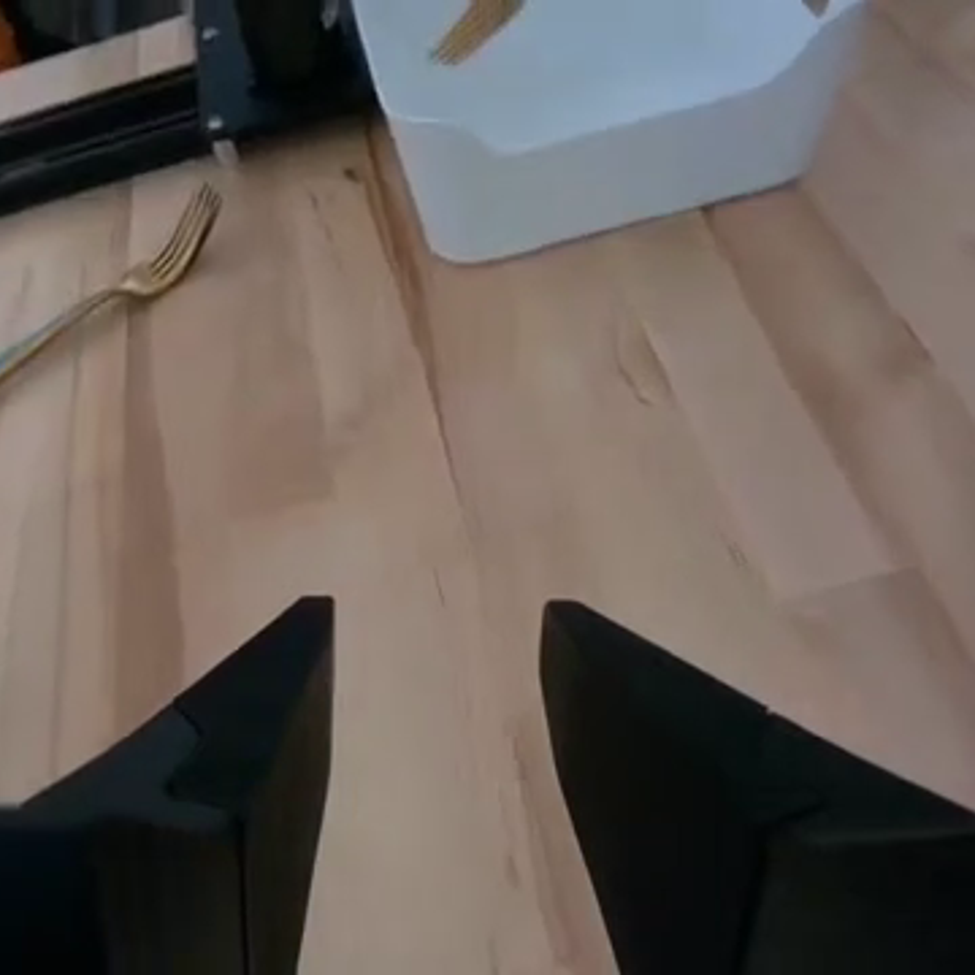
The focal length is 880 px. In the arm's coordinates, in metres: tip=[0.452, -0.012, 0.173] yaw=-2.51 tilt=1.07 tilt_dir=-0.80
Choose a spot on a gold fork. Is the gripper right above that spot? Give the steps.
Gold fork: pixel (155, 274)
Where the gripper would land: (570, 967)
Offset right in the image ≈ -0.163 m
Offset up in the image ≈ 0.325 m
Image right, in the arm's axes = (cos(yaw), sin(yaw)) = (cos(-2.51), sin(-2.51)) = (-0.807, -0.590)
Image up, in the arm's axes = (-sin(yaw), cos(yaw)) = (0.590, -0.807)
Move = offset right × image right + offset up × image up = -0.163 × (-0.807, -0.590) + 0.325 × (0.590, -0.807) = (0.323, -0.166) m
Target = tip + move = (0.452, -0.012) + (0.323, -0.166) = (0.775, -0.178) m
Length of the move = √(0.323² + (-0.166)²) = 0.363 m
Lined up (within 0.02 m)? 0.363 ≥ 0.02, so no
